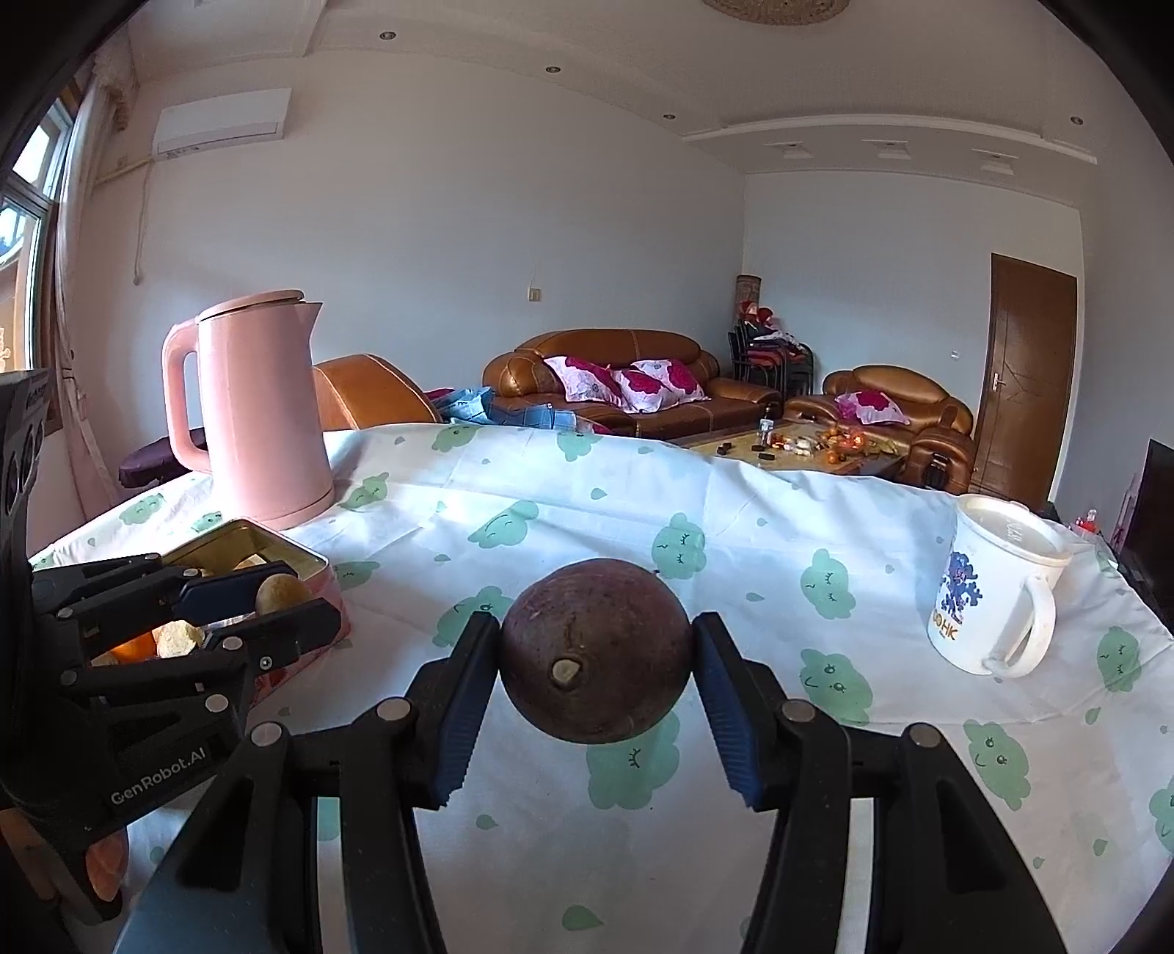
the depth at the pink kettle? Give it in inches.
13.5
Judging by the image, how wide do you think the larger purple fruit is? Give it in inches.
1.8
